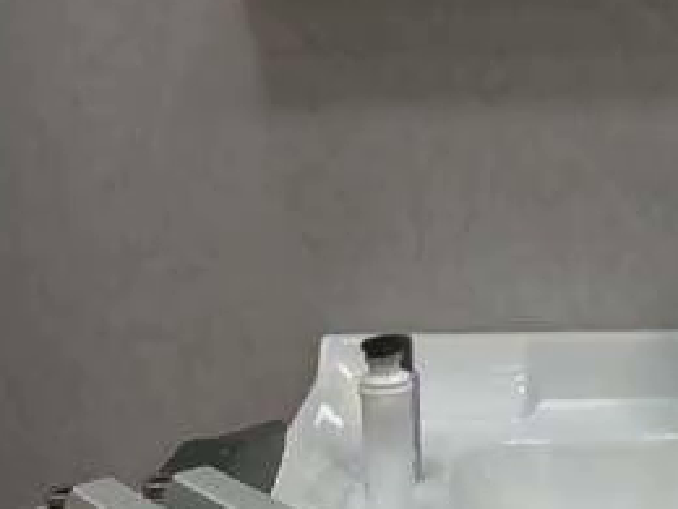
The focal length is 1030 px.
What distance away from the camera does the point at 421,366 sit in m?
1.021

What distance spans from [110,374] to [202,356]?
0.098m

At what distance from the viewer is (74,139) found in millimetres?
1069

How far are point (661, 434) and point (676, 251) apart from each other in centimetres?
19.1

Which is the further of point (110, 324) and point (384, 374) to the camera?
point (110, 324)

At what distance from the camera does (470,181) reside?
1.027m

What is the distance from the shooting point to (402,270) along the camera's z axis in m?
1.050

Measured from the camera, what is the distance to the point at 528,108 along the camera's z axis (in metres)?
1.007

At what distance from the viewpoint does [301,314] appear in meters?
1.071

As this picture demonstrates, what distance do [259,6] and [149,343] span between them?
0.364 m

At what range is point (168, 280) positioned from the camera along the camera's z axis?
1082mm

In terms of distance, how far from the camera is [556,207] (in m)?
1.020

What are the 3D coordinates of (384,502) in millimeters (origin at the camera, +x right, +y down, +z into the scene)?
(36, 183, 766)

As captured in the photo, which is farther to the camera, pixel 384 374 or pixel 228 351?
pixel 228 351

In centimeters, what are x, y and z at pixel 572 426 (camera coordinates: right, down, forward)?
(22.4, 16.5, 96.7)

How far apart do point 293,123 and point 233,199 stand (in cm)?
9.9

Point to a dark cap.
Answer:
(387, 348)
